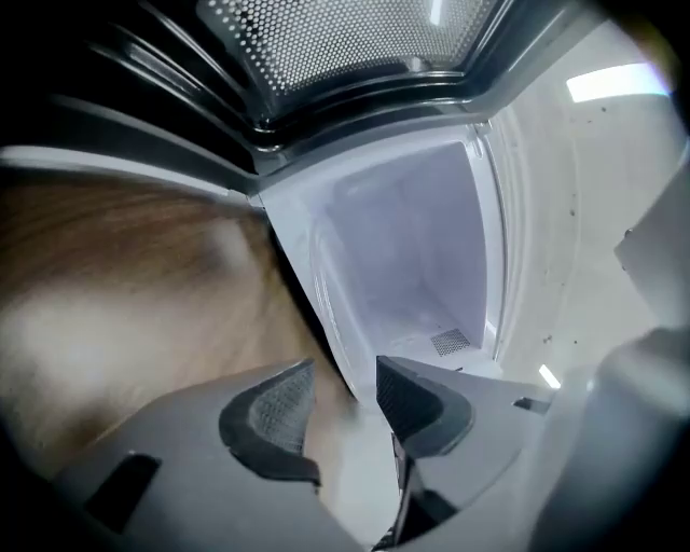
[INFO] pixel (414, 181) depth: 26.3 centimetres
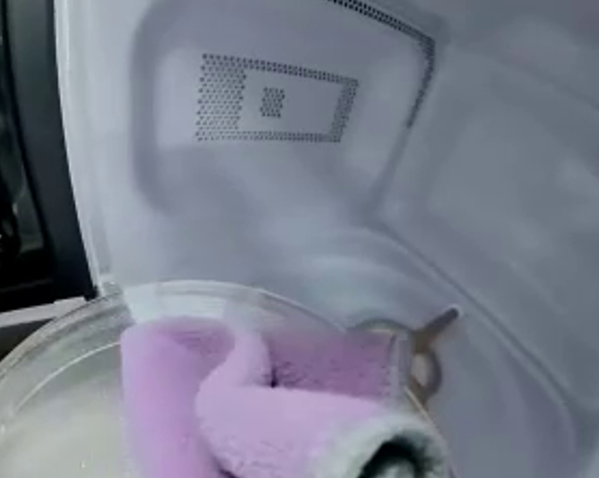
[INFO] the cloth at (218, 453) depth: 6.1 centimetres
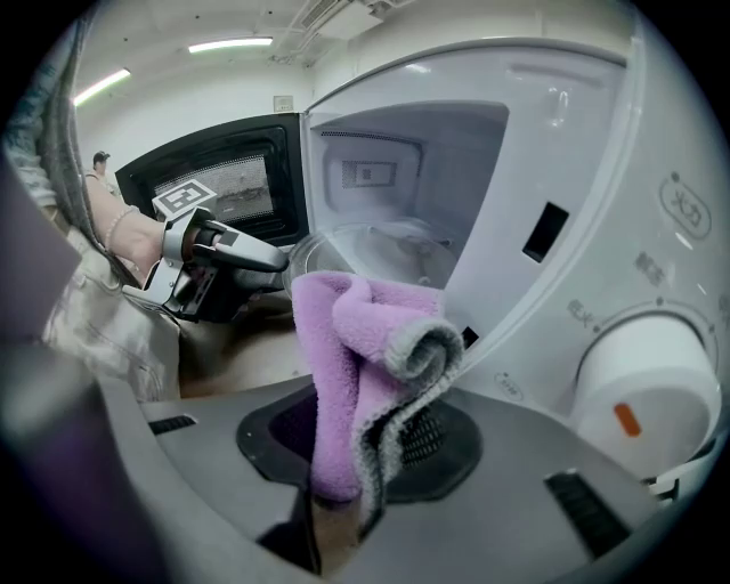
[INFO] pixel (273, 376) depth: 17.2 centimetres
